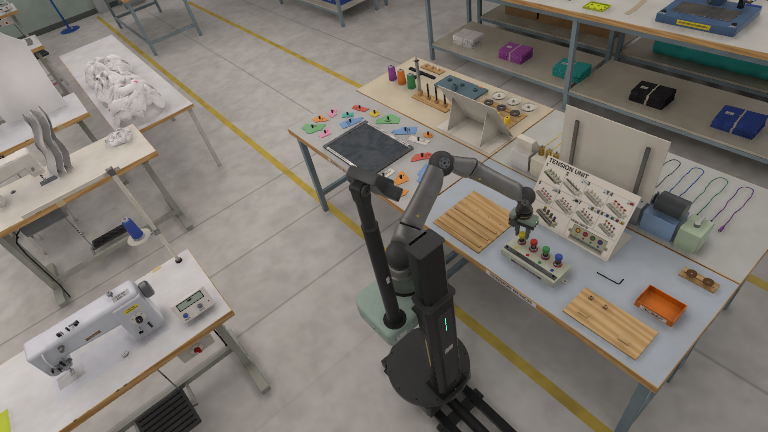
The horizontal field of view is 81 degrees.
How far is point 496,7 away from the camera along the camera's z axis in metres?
5.193

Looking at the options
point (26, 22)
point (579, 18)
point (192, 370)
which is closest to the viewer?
point (192, 370)

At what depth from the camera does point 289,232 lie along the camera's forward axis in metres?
3.447

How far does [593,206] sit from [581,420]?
1077mm

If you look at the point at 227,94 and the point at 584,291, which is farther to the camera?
the point at 227,94

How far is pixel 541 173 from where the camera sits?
2045mm

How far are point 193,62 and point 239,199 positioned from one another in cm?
317.4

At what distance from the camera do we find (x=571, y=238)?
1.979 meters

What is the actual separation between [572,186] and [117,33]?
313.01 inches

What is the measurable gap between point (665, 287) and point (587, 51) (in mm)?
3552

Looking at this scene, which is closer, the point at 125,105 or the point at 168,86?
the point at 125,105

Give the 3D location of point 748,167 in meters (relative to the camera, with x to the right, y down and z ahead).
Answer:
(2.531, -0.337, 3.153)

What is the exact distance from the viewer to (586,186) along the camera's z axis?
74.92 inches

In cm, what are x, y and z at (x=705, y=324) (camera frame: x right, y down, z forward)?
(115.7, 39.0, 163.3)

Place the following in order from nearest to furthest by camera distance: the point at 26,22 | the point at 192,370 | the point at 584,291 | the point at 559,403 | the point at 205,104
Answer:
the point at 584,291 → the point at 559,403 → the point at 192,370 → the point at 205,104 → the point at 26,22

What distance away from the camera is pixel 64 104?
12.790 feet

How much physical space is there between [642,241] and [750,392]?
3.303ft

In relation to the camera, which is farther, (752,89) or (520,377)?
(752,89)

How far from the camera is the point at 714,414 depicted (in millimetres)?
2123

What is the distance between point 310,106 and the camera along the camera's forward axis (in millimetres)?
4713

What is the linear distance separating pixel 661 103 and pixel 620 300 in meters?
2.326

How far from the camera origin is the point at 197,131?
4732 mm

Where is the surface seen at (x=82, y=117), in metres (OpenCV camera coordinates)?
(-2.489, -0.813, 3.748)
